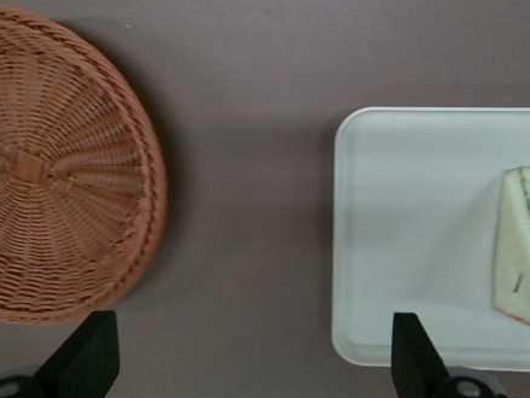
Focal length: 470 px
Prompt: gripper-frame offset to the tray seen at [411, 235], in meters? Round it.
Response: right 0.13 metres, then down 0.06 metres, then forward 0.28 metres

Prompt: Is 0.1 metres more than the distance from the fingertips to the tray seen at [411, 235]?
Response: no

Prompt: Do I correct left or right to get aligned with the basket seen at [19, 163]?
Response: left

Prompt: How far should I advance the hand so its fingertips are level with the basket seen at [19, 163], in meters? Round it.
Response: 0.30 metres

